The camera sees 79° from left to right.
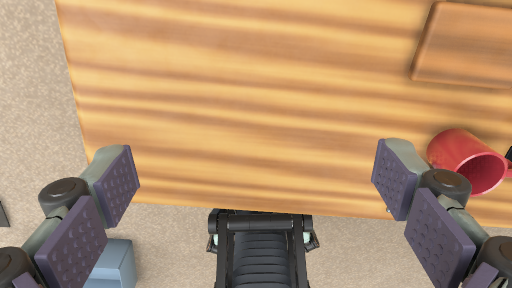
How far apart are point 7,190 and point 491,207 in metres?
1.76

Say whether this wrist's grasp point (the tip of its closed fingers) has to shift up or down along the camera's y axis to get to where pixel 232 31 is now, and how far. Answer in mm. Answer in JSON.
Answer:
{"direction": "up", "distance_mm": 139}

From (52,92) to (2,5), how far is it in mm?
311

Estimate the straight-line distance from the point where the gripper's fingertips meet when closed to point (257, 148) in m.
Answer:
0.30

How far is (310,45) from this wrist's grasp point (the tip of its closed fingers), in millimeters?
272

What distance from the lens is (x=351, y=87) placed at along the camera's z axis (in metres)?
0.40

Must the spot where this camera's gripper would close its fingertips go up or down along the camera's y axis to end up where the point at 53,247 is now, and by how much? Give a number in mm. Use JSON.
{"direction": "down", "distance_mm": 20}

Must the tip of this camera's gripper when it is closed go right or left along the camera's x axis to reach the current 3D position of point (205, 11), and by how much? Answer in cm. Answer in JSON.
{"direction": "left", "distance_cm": 5.7}

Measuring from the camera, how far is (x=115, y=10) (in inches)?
13.84

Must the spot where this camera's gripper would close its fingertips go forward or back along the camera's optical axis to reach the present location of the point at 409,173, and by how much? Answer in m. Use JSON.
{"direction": "back", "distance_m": 0.029}

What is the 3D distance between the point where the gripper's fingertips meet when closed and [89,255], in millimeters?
72

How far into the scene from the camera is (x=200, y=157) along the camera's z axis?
1.474 feet

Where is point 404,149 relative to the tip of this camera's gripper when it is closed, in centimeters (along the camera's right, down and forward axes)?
(5.9, -0.6, -1.7)

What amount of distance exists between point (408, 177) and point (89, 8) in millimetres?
378

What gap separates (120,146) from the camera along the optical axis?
130mm

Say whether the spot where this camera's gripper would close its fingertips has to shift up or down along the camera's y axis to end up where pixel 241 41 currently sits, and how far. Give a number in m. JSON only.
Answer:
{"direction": "up", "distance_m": 0.130}

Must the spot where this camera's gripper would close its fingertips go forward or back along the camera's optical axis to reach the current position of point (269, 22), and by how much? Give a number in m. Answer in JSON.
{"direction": "forward", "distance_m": 0.219}

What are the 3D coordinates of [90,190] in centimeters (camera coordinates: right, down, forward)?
(-5.9, 1.7, 11.1)

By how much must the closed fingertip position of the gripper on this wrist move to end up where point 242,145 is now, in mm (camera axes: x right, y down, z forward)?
(-18, -6, 300)

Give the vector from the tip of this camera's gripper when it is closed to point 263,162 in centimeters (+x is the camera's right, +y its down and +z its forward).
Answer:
(1.2, 1.9, 31.5)
